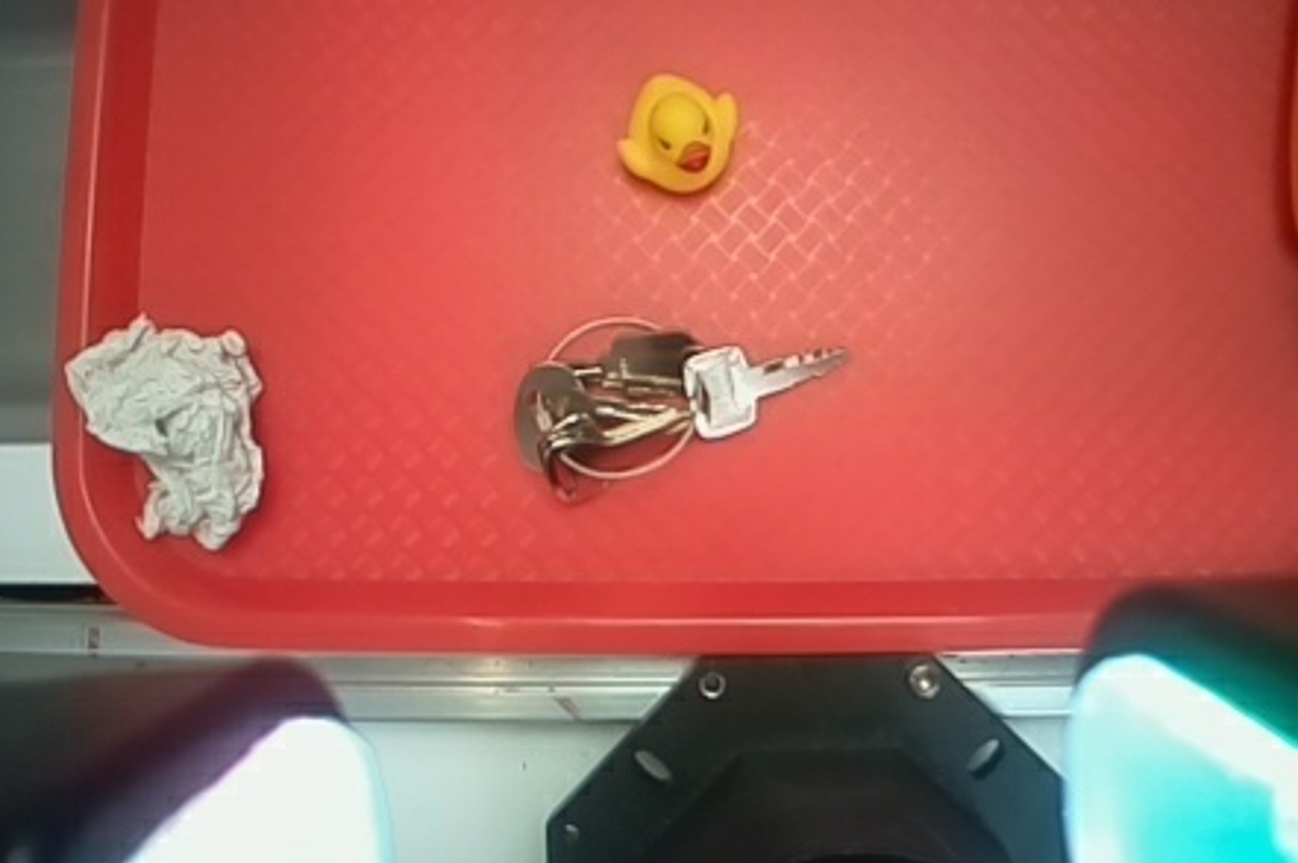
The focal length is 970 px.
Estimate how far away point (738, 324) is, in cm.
29.0
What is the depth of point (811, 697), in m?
0.263
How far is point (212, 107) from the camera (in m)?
0.295
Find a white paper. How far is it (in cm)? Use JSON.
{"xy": [174, 427], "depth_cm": 26.3}
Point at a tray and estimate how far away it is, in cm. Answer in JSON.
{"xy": [1017, 256], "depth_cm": 29.3}
